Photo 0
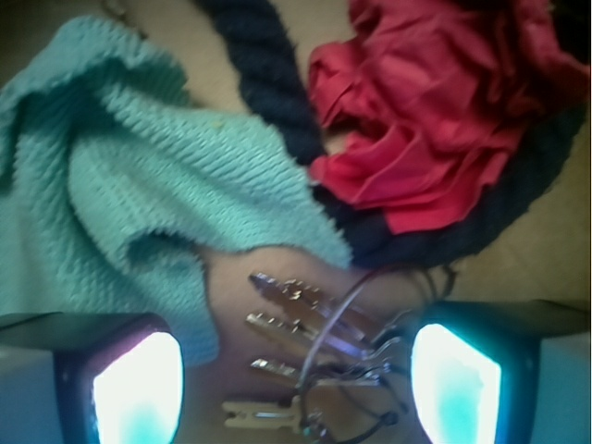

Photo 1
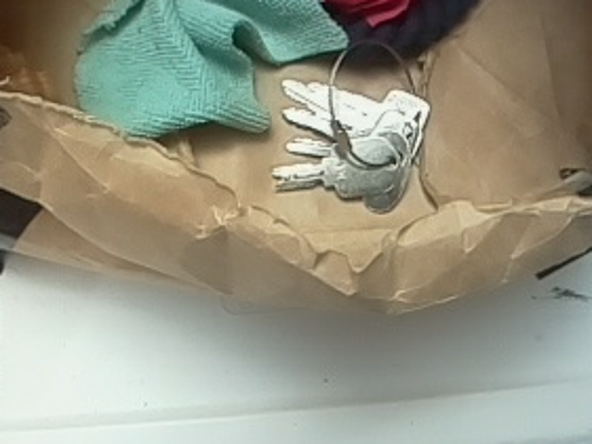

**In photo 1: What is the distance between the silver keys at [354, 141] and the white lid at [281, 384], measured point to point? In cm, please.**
That's roughly 10.3 centimeters.

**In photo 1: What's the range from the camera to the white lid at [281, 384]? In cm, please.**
Somewhere near 27.4 centimeters.

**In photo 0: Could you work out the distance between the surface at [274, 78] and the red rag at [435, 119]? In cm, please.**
My estimate is 4.0 centimeters.

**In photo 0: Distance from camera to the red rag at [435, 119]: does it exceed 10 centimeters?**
No.

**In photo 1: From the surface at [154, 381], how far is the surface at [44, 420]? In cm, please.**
Estimated: 4.7 centimeters.

